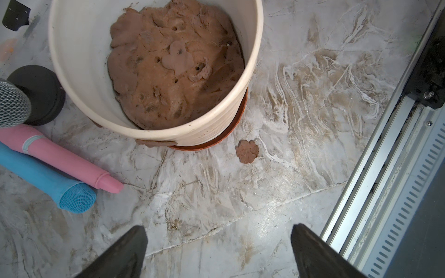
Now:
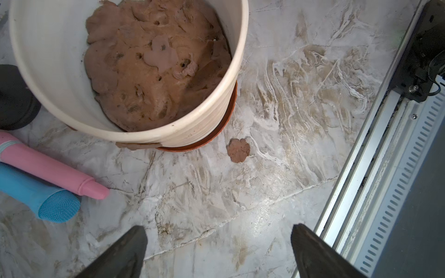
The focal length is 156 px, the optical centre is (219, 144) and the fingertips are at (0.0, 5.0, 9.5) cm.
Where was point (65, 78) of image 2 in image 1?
[91, 79]
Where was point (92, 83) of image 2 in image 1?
[114, 84]
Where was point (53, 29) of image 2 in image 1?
[82, 35]
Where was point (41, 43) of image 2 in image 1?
[73, 48]
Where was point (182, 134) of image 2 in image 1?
[196, 134]
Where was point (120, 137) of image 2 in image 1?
[141, 135]
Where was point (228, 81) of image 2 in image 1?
[242, 85]
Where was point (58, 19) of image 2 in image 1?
[87, 26]
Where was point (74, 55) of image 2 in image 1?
[98, 58]
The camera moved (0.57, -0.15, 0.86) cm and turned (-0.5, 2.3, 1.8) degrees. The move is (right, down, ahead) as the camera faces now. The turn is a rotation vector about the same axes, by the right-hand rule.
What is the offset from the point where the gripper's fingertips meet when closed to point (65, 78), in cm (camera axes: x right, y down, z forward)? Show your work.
Match in image 1: (91, 79)
Lens distortion: small
Without the rotation = (91, 79) rotated by (0.5, -2.3, -1.8) degrees = (78, 79)
Disparity in x = 78 - 65 = 13 px
Pixels from centre = 78 - 219 = -141 px
Depth = (focal length * move right - pixels from centre * move ahead) / disparity = (156 * 0.57 - (-141) * 0.86) / 13 = (88.92 - (-121.26)) / 13 = 210.18 / 13 = 16.2 cm
Right of the camera: about -16.0 cm
Down from the camera: about -6.5 cm
Offset = (right, down, depth) - fingertips = (-16.0, -6.5, 16.2) - (0.0, 5.0, 9.5) = (-16.0, -11.5, 6.7) cm
Between the fingers? no
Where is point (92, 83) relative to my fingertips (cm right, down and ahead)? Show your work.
Match in image 1: (114, 84)
Lens distortion: small
Without the rotation = (114, 84) rotated by (0.5, -2.3, -1.8) degrees = (102, 84)
Disparity in x = 102 - 92 = 10 px
Pixels from centre = 102 - 219 = -117 px
Depth = (focal length * move right - pixels from centre * move ahead) / disparity = (156 * 0.57 - (-117) * 0.86) / 10 = (88.92 - (-100.62)) / 10 = 189.54 / 10 = 19.0 cm
Right of the camera: about -15.4 cm
Down from the camera: about -7.0 cm
Offset = (right, down, depth) - fingertips = (-15.4, -7.0, 19.0) - (0.0, 5.0, 9.5) = (-15.4, -12.0, 9.5) cm
Between the fingers? no
